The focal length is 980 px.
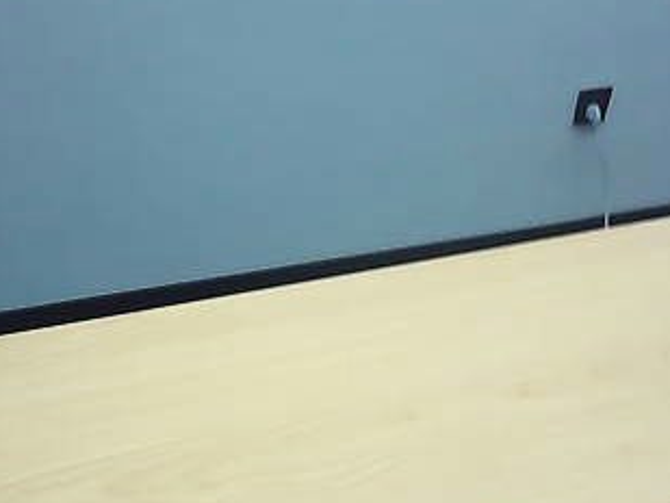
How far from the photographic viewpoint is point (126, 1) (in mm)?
1820

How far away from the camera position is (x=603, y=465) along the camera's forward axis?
656mm

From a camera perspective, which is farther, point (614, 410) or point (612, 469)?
point (614, 410)

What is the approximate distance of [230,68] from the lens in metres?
1.99

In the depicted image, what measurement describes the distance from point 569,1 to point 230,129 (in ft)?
2.65

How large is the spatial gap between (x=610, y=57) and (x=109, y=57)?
118.9 cm

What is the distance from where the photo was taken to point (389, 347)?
2.496 feet

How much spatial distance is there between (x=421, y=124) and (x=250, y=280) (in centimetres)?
52.6

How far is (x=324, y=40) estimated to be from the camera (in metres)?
2.04

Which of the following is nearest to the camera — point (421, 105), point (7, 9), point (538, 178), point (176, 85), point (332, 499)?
point (332, 499)

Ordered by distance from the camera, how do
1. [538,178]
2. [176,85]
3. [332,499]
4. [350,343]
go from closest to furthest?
[332,499]
[350,343]
[176,85]
[538,178]

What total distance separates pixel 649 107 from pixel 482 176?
18.40 inches

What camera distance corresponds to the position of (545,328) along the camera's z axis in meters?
0.80

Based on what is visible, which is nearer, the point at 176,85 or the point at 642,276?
the point at 642,276

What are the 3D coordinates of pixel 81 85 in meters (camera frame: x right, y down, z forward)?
(-0.475, -0.309, 1.866)

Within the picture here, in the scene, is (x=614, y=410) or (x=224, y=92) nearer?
(x=614, y=410)

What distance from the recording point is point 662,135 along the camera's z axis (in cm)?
260.4

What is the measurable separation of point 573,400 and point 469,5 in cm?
156.5

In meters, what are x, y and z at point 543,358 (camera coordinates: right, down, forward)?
(0.160, 0.083, 0.762)

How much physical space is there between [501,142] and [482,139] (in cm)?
5.9

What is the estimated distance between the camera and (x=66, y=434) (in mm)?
645

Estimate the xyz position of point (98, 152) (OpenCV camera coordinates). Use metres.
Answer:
(-0.467, -0.194, 1.955)

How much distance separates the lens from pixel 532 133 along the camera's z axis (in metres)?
2.42
